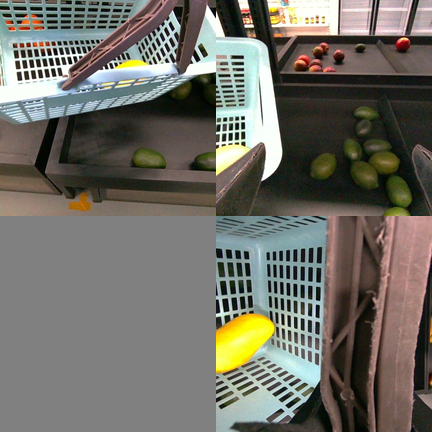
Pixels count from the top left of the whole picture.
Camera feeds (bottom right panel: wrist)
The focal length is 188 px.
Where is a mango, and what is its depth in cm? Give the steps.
Position in the image: (233, 343)
Edge pixels: (221, 327), (247, 361)
Size in pixels = sqrt((247 - 221)^2 + (361 - 327)^2) = 43 px
Actual size: about 6.3 cm
Depth = focal length * actual size / size in pixels = 188 * 6.3 / 43 = 27.5 cm
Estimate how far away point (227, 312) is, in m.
0.29
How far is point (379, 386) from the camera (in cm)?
7.3
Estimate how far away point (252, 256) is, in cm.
30.1
